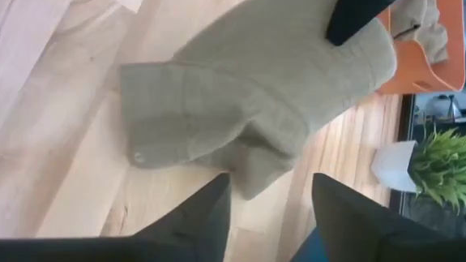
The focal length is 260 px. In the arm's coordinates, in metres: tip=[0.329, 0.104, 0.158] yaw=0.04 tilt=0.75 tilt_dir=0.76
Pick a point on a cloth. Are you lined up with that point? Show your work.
Cloth: pixel (259, 88)
Where the gripper would land if lowered vertically: (155, 175)
Error right in the picture ~ 0.034 m
Error up in the picture ~ 0.061 m
Picture right, in the arm's axes = (cos(yaw), sin(yaw)) = (cos(0.04), sin(0.04)) = (0.999, 0.040)
Picture up, in the arm's axes = (-sin(yaw), cos(yaw)) = (-0.040, 0.999)
Move = error right * picture right + error up * picture up = 0.034 * (0.999, 0.040) + 0.061 * (-0.040, 0.999) = (0.032, 0.062) m
Target = tip + move = (0.329, 0.104) + (0.032, 0.062) = (0.361, 0.166) m
Length of the move = sqrt(0.032**2 + 0.062**2) = 0.070 m
Lined up (within 0.02 m)? 0.070 >= 0.02, so no
